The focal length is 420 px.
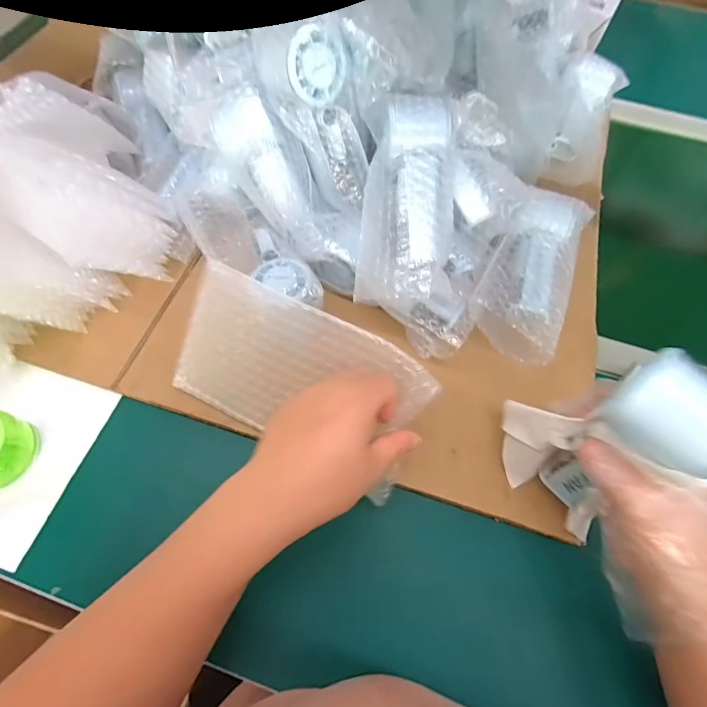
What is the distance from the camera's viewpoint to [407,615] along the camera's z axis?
0.355 meters

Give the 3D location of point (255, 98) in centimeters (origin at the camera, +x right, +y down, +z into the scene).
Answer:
(-8.7, -22.8, 37.0)

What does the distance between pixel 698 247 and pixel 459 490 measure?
4.194 ft

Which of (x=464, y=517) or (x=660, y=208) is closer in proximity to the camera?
(x=464, y=517)

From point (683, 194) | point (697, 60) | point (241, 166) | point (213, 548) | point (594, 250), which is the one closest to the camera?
point (213, 548)

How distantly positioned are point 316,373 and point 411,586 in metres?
0.207

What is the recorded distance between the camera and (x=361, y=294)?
376 mm

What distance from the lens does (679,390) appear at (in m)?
0.222

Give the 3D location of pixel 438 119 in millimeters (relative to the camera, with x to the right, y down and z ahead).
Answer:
(75, -208, 370)

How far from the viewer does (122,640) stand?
0.232 meters

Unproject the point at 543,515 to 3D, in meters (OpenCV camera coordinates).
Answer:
(0.161, 0.138, 0.353)

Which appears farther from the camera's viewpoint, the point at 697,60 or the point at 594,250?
the point at 697,60

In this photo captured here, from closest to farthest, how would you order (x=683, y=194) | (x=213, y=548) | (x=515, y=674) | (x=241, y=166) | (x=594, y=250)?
1. (x=213, y=548)
2. (x=515, y=674)
3. (x=241, y=166)
4. (x=594, y=250)
5. (x=683, y=194)

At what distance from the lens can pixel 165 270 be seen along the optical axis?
437mm

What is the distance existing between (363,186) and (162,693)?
407mm

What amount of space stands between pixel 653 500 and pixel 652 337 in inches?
57.97

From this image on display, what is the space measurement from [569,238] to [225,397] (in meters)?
0.377

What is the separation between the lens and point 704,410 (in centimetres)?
21.7

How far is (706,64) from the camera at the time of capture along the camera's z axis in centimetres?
78.2

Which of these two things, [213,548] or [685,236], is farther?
[685,236]

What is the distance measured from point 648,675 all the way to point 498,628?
0.347 ft

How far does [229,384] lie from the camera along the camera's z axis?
35.9cm

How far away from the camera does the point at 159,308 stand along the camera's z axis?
0.435 meters
